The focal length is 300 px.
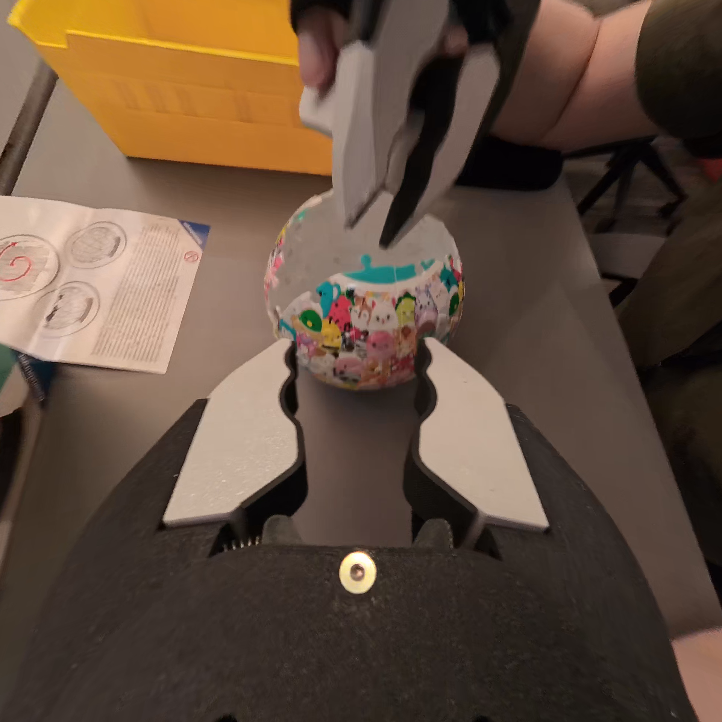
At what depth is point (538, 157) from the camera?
0.347 metres

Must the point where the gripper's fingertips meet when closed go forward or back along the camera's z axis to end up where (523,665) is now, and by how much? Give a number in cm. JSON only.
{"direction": "back", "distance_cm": 10.3}

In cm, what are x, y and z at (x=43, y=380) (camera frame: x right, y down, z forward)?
(-23.3, 1.4, 22.2)

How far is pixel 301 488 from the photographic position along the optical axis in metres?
0.075

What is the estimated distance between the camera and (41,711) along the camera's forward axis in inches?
1.54

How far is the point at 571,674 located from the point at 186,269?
0.322 metres

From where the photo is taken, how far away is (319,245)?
15.1 centimetres

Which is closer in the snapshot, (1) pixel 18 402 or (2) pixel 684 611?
(1) pixel 18 402

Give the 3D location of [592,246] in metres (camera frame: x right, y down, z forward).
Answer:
(0.368, -0.182, 0.482)

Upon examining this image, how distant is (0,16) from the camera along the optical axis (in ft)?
1.159

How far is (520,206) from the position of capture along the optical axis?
13.62 inches

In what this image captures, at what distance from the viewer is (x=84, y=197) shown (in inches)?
11.22

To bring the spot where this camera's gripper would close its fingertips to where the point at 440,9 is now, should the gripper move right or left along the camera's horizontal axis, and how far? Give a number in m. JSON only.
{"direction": "right", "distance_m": 0.029}

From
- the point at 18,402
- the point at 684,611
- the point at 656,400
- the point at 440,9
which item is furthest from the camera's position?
the point at 656,400

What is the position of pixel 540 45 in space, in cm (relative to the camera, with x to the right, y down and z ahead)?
(15.7, -27.6, 26.5)

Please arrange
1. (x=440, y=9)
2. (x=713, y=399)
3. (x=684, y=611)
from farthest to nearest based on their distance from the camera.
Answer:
(x=713, y=399)
(x=684, y=611)
(x=440, y=9)

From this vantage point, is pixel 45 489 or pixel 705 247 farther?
pixel 705 247

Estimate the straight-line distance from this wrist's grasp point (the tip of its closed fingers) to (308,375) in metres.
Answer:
0.120

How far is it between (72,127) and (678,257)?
613 mm

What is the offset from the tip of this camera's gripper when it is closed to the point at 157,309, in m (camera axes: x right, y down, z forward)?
(-0.171, -0.035, 0.113)

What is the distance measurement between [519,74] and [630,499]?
1.266ft

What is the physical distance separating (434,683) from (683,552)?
1.104 feet

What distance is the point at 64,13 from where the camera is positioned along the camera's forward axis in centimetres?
24.2

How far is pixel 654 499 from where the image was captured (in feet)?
0.826

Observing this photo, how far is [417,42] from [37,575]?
34.5cm

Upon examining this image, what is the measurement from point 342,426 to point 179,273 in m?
0.199
